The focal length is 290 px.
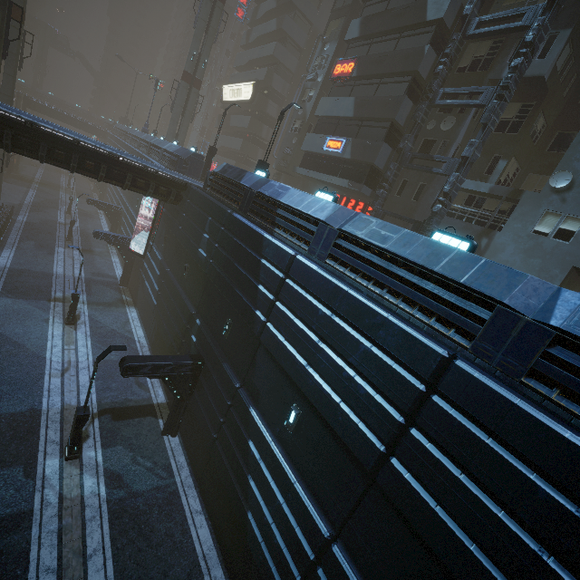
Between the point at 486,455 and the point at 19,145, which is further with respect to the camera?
the point at 19,145

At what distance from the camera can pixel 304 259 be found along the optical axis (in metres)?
10.1

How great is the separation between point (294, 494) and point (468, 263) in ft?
27.1

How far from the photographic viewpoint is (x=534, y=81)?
16719mm

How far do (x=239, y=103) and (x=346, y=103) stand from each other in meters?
25.0

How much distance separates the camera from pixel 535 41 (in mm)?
14805

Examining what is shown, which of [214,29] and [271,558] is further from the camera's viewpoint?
[214,29]

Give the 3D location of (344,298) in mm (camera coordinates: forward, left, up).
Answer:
(8453, -1598, -251)

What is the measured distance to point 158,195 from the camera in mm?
19391

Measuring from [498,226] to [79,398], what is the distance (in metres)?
25.7

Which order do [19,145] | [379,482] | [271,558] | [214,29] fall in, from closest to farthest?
[379,482]
[271,558]
[19,145]
[214,29]

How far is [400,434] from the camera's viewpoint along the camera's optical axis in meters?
6.95

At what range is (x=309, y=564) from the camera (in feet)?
26.7

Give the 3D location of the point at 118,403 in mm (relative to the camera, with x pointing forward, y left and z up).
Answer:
(16000, 9475, -6275)

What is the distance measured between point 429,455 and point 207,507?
11076 millimetres

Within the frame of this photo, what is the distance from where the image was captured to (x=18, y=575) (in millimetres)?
8992

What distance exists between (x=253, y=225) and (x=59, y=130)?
470 inches

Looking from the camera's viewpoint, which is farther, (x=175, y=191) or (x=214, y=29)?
(x=214, y=29)

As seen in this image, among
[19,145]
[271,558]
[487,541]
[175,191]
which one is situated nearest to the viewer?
[487,541]

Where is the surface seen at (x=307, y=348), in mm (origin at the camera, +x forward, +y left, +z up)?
(9289, -566, -1872)

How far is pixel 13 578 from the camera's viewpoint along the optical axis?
29.1 feet

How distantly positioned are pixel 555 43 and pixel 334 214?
17747mm

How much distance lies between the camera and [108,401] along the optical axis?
52.0 feet
